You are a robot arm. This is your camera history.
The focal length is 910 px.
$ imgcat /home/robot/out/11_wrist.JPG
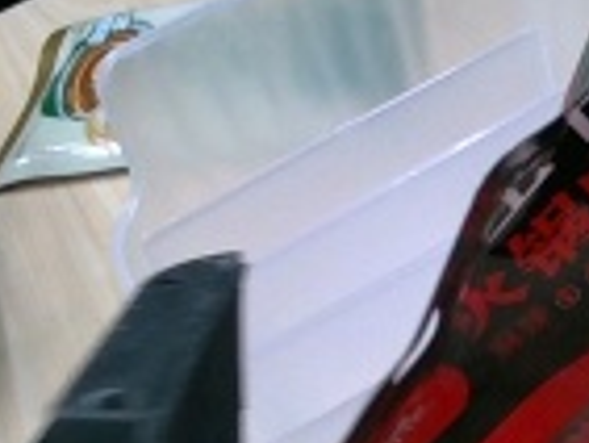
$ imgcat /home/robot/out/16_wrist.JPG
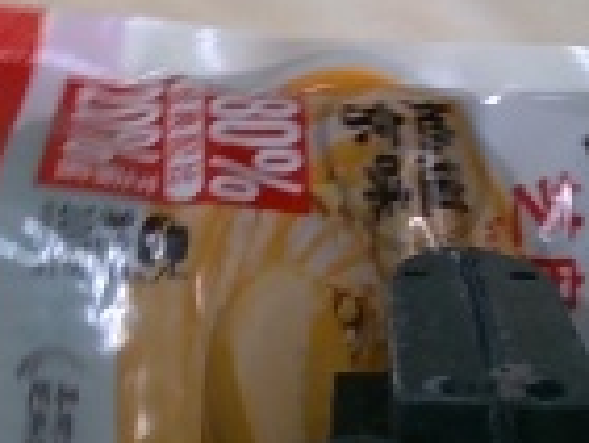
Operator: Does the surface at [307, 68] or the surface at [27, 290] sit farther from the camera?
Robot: the surface at [307, 68]
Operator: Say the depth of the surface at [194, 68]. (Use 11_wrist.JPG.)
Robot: 25.5 centimetres
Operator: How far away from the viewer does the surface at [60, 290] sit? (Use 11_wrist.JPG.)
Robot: 32.7 centimetres
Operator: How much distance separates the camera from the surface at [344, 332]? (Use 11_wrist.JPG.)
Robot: 24.0 centimetres
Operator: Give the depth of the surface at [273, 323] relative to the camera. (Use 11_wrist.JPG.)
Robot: 23.9 centimetres
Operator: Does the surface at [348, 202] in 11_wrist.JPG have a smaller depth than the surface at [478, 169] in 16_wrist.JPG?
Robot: no
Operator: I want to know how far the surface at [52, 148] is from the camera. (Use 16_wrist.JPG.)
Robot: 10.2 centimetres
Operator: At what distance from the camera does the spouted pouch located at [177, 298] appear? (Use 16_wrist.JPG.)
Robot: 9.6 centimetres
